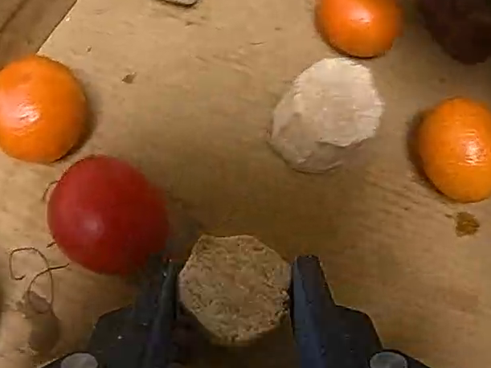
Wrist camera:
Q1. If the gripper fingers can only open to 0.013 metres, is the tomato at <108, 222> narrow enough to fit between them?
A1. No

Q2. Which direction must the tomato at <108, 222> be moved, horizontally, to be centred in the photograph?
A2. Right

